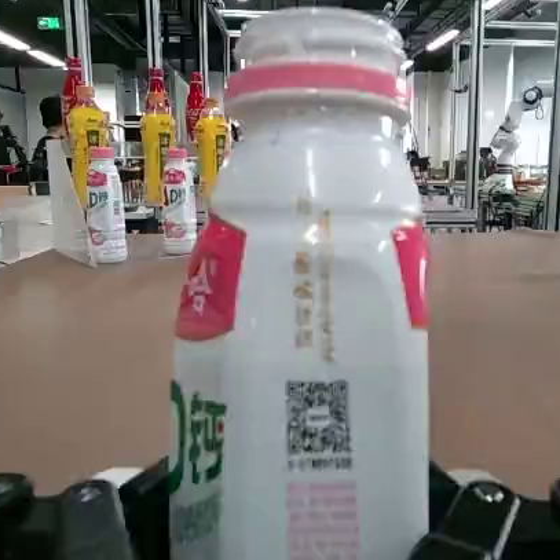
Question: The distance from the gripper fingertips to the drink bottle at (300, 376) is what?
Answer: ~6 centimeters

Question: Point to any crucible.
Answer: I can't spot any crucible.

